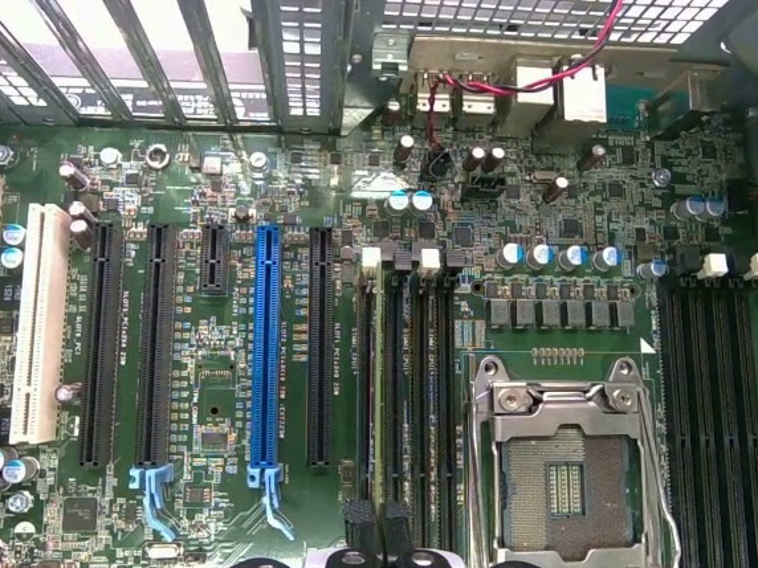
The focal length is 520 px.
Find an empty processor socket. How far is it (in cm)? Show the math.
Location: (565, 482)
Opposite edges: (469, 467), (662, 474)
Apparent size = sqrt((662 - 469)^2 + (474 - 467)^2) = 193 px
Actual size ≈ 7.8 cm
Distance from the camera = focal length * actual size / apparent size = 520 * 7.8 / 193 = 21.0 cm
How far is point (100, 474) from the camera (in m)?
0.193
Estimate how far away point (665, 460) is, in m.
0.207
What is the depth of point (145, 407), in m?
0.194
